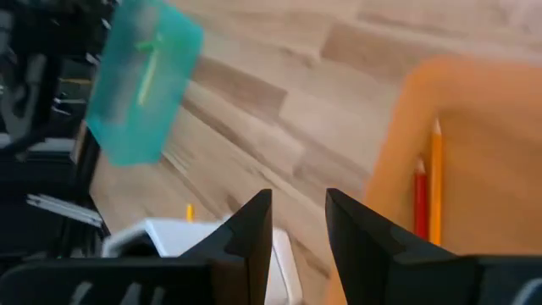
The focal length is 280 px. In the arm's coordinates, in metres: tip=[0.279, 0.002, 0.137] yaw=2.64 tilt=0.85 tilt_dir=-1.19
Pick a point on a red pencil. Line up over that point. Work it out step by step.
Red pencil: pixel (422, 197)
Spot straight below the gripper: (410, 194)
Offset right in the image ~ 0.010 m
Offset up in the image ~ -0.003 m
Image right, in the arm's axes = (cos(yaw), sin(yaw)) = (cos(2.64), sin(2.64)) = (-0.877, 0.481)
Image up, in the arm's axes = (-sin(yaw), cos(yaw)) = (-0.481, -0.877)
Move = offset right * image right + offset up * image up = 0.010 * (-0.877, 0.481) + (-0.003) * (-0.481, -0.877) = (-0.007, 0.007) m
Target = tip + move = (0.279, 0.002) + (-0.007, 0.007) = (0.272, 0.009) m
Length of the move = sqrt((-0.007)**2 + 0.007**2) = 0.010 m
Lined up already (within 0.02 m)? 0.010 < 0.02, so yes
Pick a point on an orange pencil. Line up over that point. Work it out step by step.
Orange pencil: pixel (436, 180)
Spot straight below the gripper: (410, 194)
Offset right in the image ~ 0.021 m
Offset up in the image ~ 0.010 m
Image right, in the arm's axes = (cos(yaw), sin(yaw)) = (cos(2.64), sin(2.64)) = (-0.877, 0.481)
Image up, in the arm's axes = (-sin(yaw), cos(yaw)) = (-0.481, -0.877)
Move = offset right * image right + offset up * image up = 0.021 * (-0.877, 0.481) + 0.010 * (-0.481, -0.877) = (-0.023, 0.001) m
Target = tip + move = (0.279, 0.002) + (-0.023, 0.001) = (0.256, 0.003) m
Length of the move = sqrt((-0.023)**2 + 0.001**2) = 0.023 m
Lined up already (within 0.02 m)? 0.023 >= 0.02, so no
